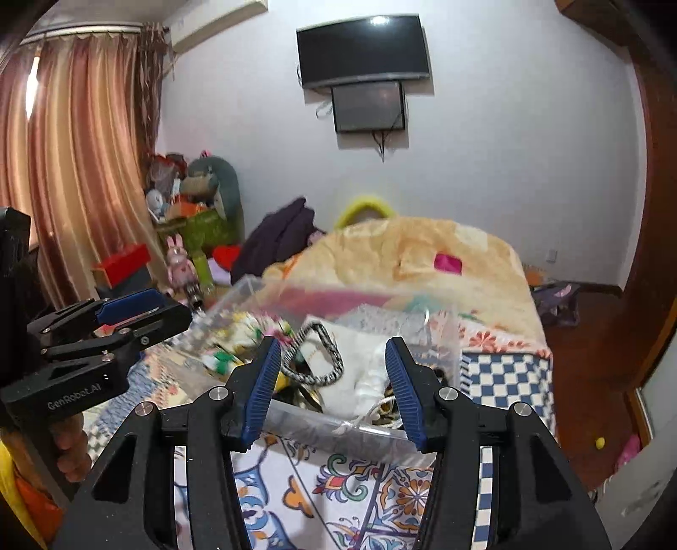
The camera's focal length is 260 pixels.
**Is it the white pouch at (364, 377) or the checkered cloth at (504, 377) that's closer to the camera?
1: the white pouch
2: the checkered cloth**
1

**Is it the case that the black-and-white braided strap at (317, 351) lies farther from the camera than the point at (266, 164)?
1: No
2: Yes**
1

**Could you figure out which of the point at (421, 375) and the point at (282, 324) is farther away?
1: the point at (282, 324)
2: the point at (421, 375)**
1

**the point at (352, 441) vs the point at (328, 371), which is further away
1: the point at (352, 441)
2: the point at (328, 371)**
2

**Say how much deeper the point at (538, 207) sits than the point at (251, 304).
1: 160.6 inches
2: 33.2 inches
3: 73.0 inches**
2

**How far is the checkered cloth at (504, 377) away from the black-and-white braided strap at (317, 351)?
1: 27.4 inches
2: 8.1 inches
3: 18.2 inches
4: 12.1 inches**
2

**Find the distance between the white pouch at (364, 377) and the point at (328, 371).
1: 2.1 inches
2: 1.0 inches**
2

